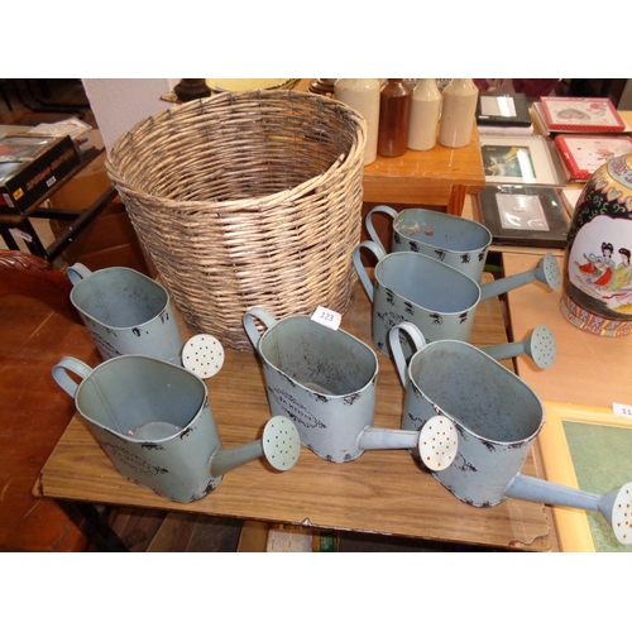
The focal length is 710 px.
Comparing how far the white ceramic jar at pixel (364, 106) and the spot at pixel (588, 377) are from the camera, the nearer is the spot at pixel (588, 377).
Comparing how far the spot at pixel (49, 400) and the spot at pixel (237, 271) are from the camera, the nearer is the spot at pixel (237, 271).
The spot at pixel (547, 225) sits 4.8 ft from the camera.
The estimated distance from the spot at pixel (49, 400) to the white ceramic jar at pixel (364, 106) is 2.6 ft.
